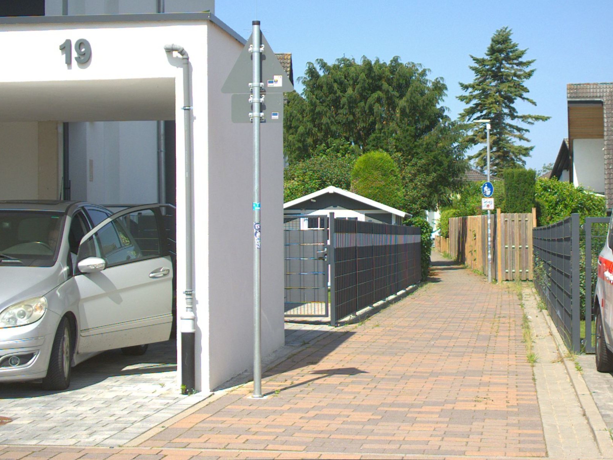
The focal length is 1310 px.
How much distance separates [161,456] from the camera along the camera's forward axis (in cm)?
781

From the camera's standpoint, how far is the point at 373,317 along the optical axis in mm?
20196

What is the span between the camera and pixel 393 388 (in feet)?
37.2

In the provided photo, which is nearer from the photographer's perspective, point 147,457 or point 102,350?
point 147,457

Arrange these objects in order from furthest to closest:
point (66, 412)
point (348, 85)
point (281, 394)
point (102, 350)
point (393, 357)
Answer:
1. point (348, 85)
2. point (393, 357)
3. point (102, 350)
4. point (281, 394)
5. point (66, 412)

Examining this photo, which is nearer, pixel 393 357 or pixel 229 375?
pixel 229 375

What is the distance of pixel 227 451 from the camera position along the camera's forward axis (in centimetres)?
792

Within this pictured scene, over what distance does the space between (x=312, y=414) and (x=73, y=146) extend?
21.6ft

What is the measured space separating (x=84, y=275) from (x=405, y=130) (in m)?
34.6

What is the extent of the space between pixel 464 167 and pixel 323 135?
5.18 m

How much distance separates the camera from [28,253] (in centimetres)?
1272

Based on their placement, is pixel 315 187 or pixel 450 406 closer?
pixel 450 406

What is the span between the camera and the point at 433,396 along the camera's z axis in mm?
10755

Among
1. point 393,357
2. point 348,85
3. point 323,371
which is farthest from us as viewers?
point 348,85

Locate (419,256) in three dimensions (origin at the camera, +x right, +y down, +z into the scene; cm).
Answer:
(268, 62, 3109)

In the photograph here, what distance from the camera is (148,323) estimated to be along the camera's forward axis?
11.7 m

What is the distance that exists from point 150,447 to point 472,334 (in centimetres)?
991

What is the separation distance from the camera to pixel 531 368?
1317cm

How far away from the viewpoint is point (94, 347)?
37.0 ft

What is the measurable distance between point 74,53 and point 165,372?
10.2 ft

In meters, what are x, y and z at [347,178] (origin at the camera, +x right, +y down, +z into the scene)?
(1.21, -1.52, 38.62)

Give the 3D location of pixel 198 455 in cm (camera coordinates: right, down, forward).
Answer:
(-65, 134, 787)

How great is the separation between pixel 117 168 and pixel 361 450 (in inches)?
425
